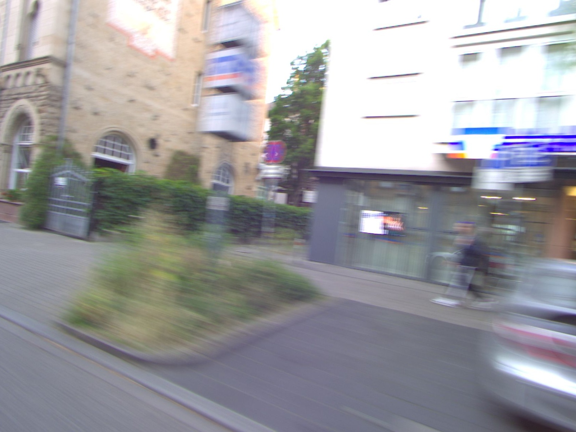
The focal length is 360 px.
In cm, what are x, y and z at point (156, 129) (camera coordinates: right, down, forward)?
(-564, -359, 1555)

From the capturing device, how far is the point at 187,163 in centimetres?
1698

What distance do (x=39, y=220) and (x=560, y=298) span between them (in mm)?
13310

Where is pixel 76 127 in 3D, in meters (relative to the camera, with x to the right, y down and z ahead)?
(-7.40, -2.96, 12.76)

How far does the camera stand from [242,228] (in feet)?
52.5

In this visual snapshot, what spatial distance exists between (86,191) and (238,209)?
6.25 meters

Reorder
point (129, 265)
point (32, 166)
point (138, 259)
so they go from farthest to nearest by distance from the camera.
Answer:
point (32, 166) > point (138, 259) > point (129, 265)

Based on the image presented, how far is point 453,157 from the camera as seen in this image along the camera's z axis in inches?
341

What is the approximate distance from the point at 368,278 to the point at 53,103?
37.5 ft

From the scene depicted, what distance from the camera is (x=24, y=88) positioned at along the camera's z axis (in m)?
12.8

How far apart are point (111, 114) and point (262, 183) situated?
9969 mm

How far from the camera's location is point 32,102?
12417 mm

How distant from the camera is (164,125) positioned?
1588cm

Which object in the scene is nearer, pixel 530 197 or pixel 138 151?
pixel 530 197

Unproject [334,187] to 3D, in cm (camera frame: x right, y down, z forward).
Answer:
(159, -91, 1188)

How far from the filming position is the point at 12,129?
43.6 feet

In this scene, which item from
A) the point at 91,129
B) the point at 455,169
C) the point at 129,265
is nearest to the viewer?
the point at 129,265

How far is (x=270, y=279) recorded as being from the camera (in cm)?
647

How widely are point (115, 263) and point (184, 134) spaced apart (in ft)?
42.1

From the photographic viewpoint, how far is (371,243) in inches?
541

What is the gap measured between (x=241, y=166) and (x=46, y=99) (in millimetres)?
9661

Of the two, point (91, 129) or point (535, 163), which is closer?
point (535, 163)
